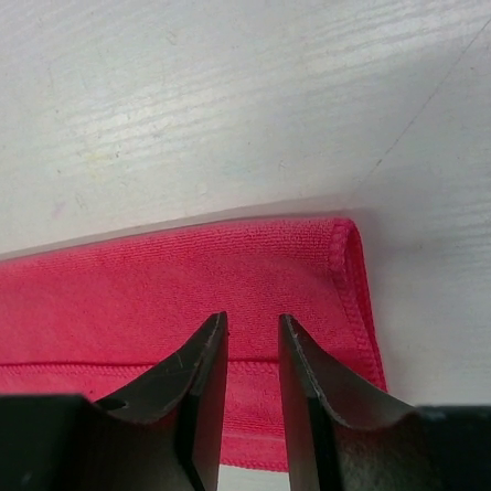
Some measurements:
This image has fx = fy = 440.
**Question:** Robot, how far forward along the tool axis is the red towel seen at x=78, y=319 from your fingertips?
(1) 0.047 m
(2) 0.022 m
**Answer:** 1

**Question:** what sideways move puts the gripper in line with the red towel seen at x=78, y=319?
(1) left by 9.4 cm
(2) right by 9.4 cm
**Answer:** 1

